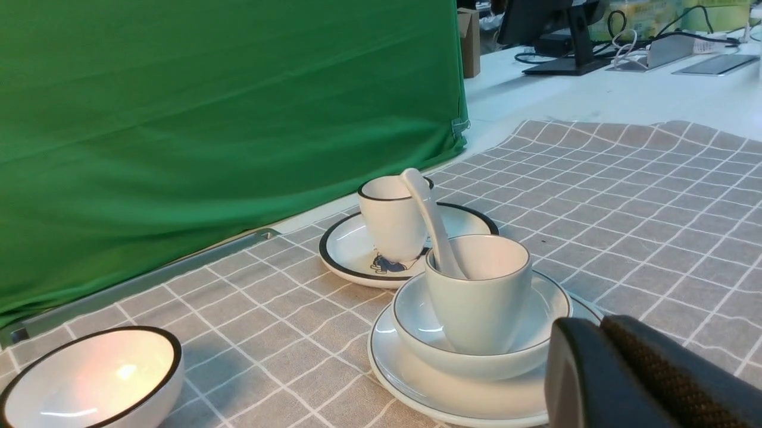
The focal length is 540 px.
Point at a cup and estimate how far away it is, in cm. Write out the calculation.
Pixel: (477, 304)
Edges: (430, 295), (528, 295)
Apparent size = 528 - 430 = 98 px
True size ~ 6.5 cm
Depth = focal length * true size / apparent size = 540 * 6.5 / 98 = 35.8 cm
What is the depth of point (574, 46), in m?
1.565
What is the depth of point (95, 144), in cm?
53.7
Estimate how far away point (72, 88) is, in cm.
51.4
